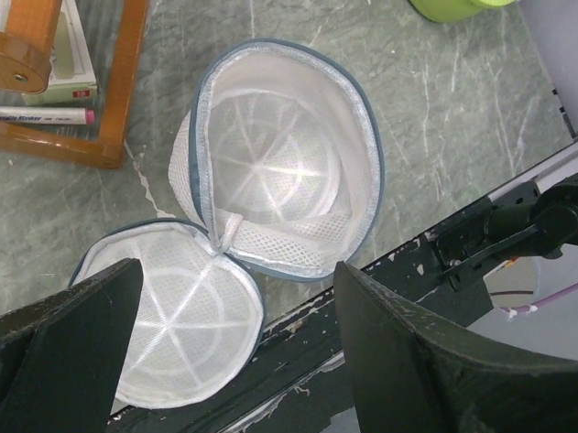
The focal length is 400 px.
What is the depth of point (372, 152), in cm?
28.9
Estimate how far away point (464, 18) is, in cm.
53.3
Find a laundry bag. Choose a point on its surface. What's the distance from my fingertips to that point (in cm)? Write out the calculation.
Where the fingertips would meet: pixel (237, 268), depth ≈ 14.9 cm
Laundry bag: pixel (278, 164), depth ≈ 39.9 cm
Forward = object depth - fingertip depth = 39.9 - 14.9 = 25.0 cm
Right of the fingertips ≈ 3.1 cm
Down from the fingertips ≈ -7.6 cm
Straight-line distance = √(forward² + right² + down²) = √(25.0² + 3.1² + (-7.6)²) = 26.3 cm
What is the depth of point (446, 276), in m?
0.459
